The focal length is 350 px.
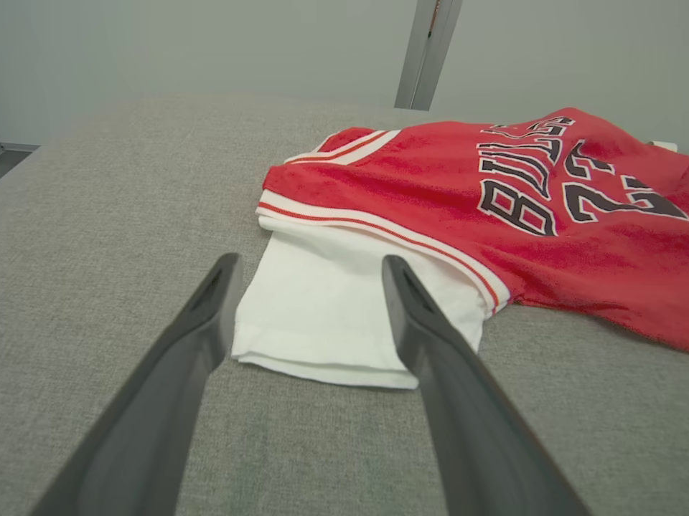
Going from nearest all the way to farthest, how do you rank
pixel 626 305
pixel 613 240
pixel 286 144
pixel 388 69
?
pixel 626 305 → pixel 613 240 → pixel 286 144 → pixel 388 69

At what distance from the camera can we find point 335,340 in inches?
7.09

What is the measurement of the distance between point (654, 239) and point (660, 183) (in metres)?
0.13

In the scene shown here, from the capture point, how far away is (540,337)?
0.20 metres

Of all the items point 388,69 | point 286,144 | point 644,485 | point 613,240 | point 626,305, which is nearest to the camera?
point 644,485

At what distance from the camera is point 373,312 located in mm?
193

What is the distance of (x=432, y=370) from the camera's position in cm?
7.7

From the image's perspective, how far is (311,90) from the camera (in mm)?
699

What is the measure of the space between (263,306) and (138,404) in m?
0.13

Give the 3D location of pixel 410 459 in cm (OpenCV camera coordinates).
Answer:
(2.8, 8.7, 15.7)

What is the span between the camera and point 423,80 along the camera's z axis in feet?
2.26

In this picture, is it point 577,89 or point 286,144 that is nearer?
point 286,144

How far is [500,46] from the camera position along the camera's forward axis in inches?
25.52

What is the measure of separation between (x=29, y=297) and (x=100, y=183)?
11.2 cm

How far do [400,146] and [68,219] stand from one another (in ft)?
0.81

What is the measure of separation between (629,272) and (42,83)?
1.03m

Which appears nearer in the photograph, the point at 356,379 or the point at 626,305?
the point at 356,379

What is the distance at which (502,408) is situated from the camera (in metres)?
0.07

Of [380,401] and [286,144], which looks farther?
[286,144]

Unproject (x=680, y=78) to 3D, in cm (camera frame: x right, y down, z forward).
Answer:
(62.8, -33.6, 68.5)

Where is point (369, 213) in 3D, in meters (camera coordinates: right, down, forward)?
(0.016, -0.029, 0.228)

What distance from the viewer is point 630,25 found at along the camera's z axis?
62.4 cm

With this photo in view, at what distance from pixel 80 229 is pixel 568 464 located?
30.1cm
